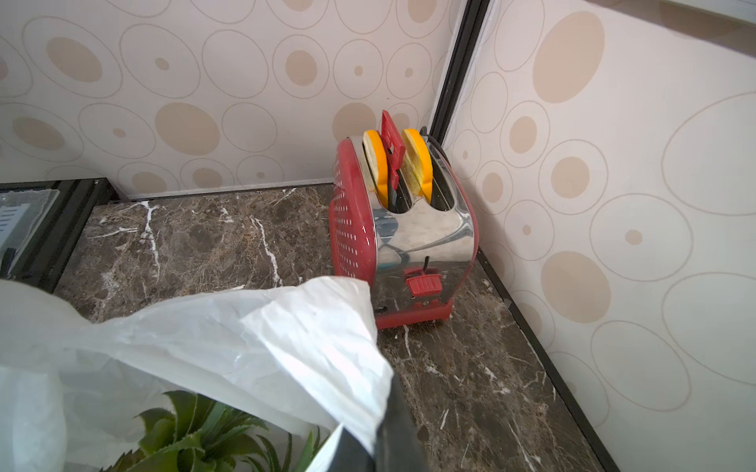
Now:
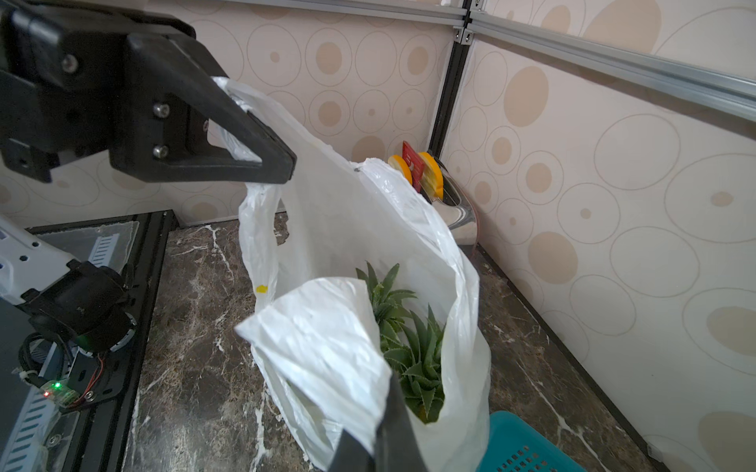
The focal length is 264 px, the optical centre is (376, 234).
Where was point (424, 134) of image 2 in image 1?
[427, 106]
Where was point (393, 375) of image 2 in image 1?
on the gripper
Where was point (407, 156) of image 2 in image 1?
[388, 134]
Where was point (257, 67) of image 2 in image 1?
out of view
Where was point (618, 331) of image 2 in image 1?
[657, 406]
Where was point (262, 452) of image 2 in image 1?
out of view
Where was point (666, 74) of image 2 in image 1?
out of view
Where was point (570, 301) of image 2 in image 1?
[591, 347]
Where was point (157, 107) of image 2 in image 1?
moved
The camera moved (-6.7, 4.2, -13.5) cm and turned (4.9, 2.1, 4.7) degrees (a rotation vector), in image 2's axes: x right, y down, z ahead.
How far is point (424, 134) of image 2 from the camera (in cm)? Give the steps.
Match in image 1: (427, 106)
Lens distortion: small, but non-square pixels can throw off triangulation
Depth ≈ 80.0 cm
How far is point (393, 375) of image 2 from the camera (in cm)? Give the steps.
Match in image 1: it moves with the camera, so can't triangulate
Depth ≈ 7.9 cm
